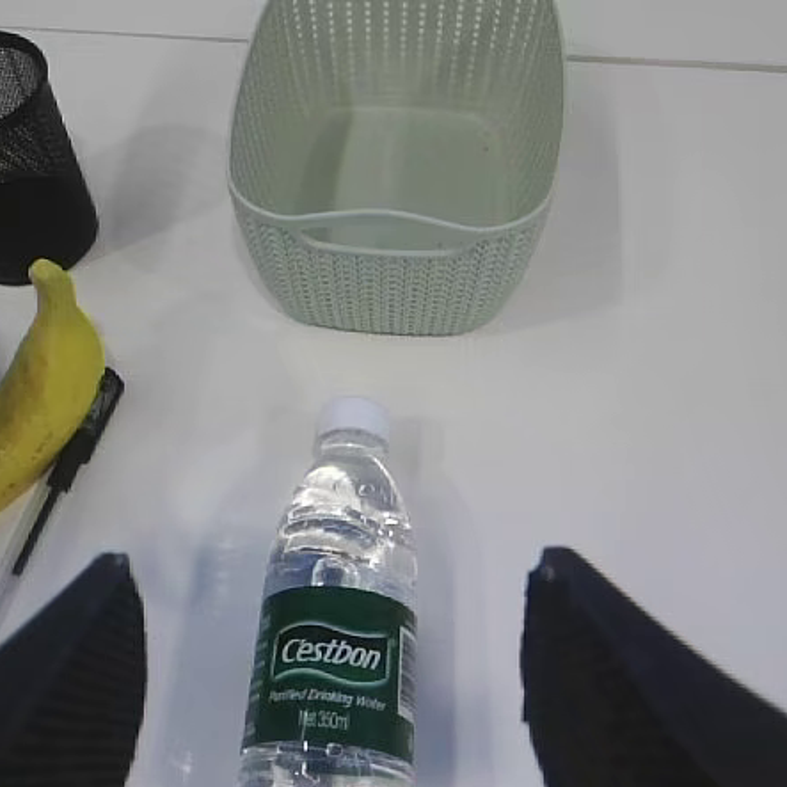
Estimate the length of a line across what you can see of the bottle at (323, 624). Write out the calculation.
Physical size ≈ 5.7 cm
Opposite edges: (259, 624), (413, 626)
Apparent size = sqrt((413 - 259)^2 + (626 - 624)^2) = 154 px
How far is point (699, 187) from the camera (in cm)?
49.8
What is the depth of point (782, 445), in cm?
40.2
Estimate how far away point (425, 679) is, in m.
0.352
